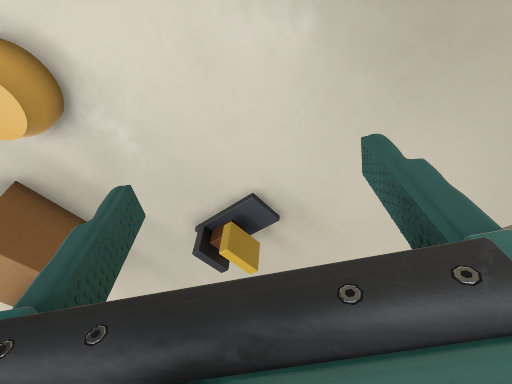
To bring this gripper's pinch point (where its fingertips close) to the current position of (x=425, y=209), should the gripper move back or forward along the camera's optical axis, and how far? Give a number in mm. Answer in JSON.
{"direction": "back", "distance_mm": 60}

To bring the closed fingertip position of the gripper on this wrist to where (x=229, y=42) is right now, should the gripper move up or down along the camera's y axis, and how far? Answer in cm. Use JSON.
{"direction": "up", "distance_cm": 15.8}

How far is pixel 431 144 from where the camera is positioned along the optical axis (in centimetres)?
41.6

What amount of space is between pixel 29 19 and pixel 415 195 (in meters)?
0.43

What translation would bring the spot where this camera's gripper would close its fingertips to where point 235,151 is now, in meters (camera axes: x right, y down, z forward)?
(-0.025, -0.051, 0.293)

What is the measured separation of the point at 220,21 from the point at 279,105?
11.6 cm

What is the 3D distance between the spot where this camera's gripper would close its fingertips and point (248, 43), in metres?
0.25

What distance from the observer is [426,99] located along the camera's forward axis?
37.3 centimetres

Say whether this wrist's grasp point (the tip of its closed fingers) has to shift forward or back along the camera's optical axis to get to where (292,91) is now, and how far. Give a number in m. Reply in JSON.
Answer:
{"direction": "forward", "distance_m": 0.226}

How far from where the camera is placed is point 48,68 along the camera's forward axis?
14.94 inches

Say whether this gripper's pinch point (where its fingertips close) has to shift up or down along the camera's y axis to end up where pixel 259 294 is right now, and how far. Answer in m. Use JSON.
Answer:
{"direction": "down", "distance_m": 0.027}

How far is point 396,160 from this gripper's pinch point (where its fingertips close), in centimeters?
6.8

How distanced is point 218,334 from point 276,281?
1.5cm

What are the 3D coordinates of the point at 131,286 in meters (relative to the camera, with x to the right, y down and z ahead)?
(-0.294, 0.223, 0.736)

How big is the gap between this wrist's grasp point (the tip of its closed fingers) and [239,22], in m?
0.25

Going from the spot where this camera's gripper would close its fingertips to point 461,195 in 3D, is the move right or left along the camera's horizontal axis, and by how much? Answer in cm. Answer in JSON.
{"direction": "right", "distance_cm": 6.6}

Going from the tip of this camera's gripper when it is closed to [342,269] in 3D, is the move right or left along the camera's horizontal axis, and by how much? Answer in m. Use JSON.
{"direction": "right", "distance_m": 0.022}

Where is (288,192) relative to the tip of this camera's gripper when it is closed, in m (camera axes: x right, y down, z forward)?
(0.056, 0.007, 0.341)

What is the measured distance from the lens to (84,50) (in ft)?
1.19

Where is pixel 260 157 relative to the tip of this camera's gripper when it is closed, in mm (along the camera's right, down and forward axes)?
(11, -43, 297)
